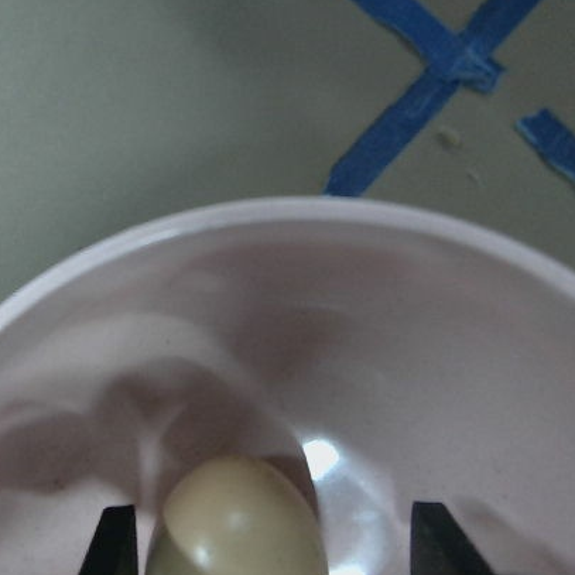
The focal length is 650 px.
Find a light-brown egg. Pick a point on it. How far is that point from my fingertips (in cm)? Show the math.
Where the fingertips would meet: at (270, 537), depth: about 16.0 cm
Light-brown egg: at (233, 562), depth: about 13.7 cm
Forward = object depth - fingertip depth = 13.7 - 16.0 = -2.3 cm
Right of the fingertips: about -0.9 cm
Down from the fingertips: about -0.3 cm
Straight-line distance = sqrt(forward^2 + right^2 + down^2) = sqrt((-2.3)^2 + (-0.9)^2 + (-0.3)^2) = 2.5 cm
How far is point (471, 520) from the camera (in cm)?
15.7
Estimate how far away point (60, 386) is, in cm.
14.0
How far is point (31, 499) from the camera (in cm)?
14.7
